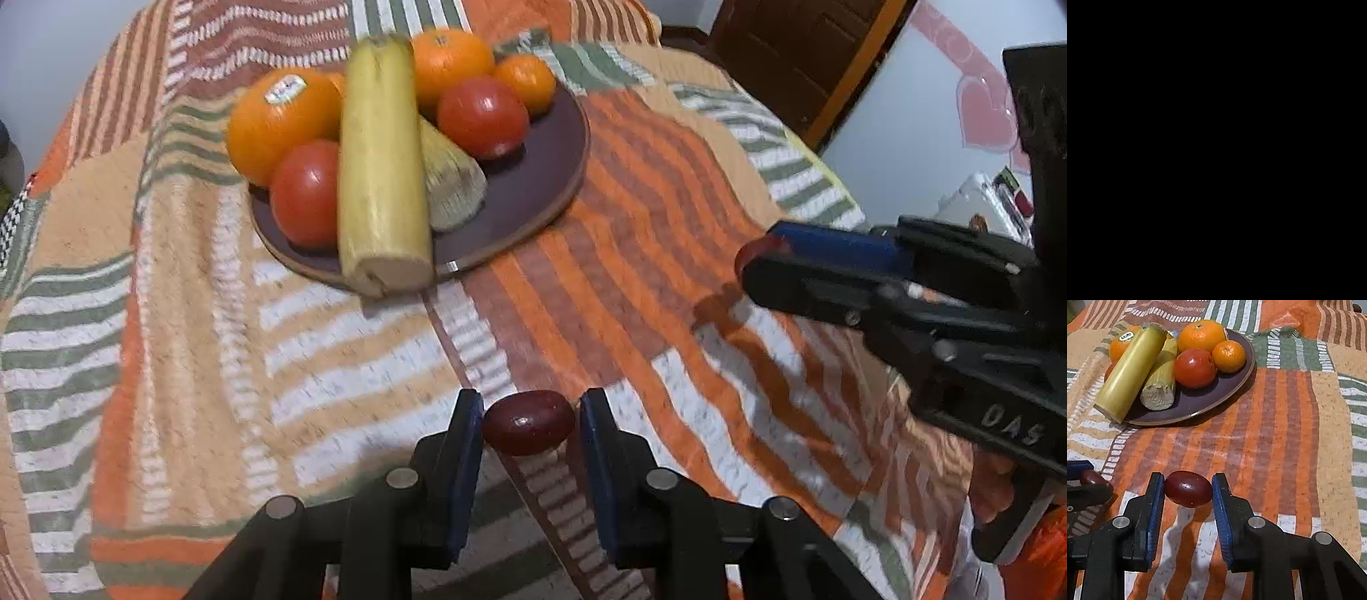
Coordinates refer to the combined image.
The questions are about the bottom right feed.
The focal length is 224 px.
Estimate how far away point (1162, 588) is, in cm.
11.5
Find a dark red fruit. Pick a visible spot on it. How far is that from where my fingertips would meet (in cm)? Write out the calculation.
Where the fingertips would meet: at (1187, 487), depth ≈ 12.9 cm
Dark red fruit: at (1188, 488), depth ≈ 11.6 cm
Ahead = object depth - fingertip depth = 11.6 - 12.9 = -1.3 cm
Right of the fingertips ≈ 0.0 cm
Down from the fingertips ≈ -0.3 cm
Total distance = √(ahead² + right² + down²) = √((-1.3)² + 0.0² + (-0.3)²) = 1.3 cm
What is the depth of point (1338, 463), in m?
0.155
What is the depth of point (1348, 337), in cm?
29.0
